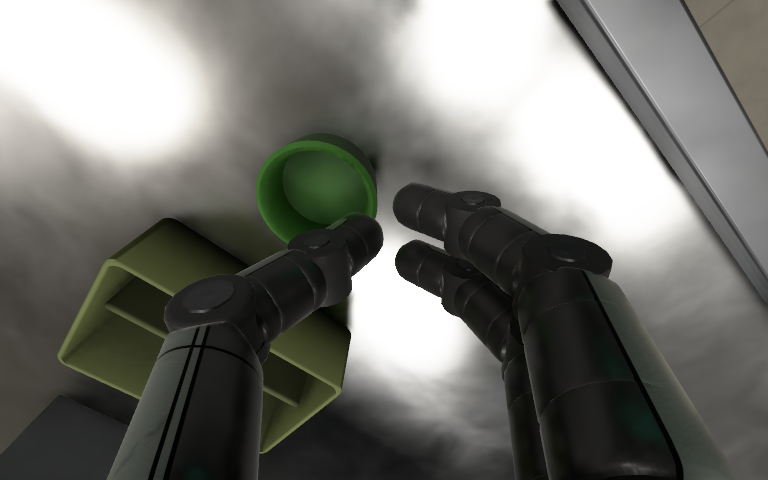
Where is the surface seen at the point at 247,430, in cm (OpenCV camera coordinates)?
(-2.4, 3.3, 6.0)

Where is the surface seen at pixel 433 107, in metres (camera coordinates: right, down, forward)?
(0.022, -0.060, 0.156)

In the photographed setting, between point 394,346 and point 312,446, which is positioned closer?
point 394,346

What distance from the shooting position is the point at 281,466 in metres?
0.313

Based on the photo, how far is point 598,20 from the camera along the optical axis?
0.396 ft

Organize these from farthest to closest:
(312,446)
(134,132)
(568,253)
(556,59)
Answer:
1. (312,446)
2. (134,132)
3. (556,59)
4. (568,253)

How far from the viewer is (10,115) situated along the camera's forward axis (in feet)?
0.547

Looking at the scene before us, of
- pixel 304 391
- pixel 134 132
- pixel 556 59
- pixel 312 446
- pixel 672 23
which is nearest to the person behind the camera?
pixel 672 23

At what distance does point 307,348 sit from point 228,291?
0.115 meters

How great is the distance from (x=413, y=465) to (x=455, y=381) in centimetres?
11.4

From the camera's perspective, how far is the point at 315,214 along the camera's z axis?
0.586 feet

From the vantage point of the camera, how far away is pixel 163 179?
180 millimetres

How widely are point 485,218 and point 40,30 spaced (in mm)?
201

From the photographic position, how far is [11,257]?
21.0 centimetres

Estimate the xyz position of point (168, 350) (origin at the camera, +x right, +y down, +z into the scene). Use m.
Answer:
(-0.043, 0.022, 0.070)

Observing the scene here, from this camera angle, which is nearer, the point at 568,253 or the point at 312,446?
the point at 568,253

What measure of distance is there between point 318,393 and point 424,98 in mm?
172

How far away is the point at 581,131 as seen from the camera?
0.158 m

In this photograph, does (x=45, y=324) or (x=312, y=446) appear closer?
(x=45, y=324)

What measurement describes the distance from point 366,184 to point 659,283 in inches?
7.01

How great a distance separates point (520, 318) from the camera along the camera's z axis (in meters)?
0.070

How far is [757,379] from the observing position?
0.231 m
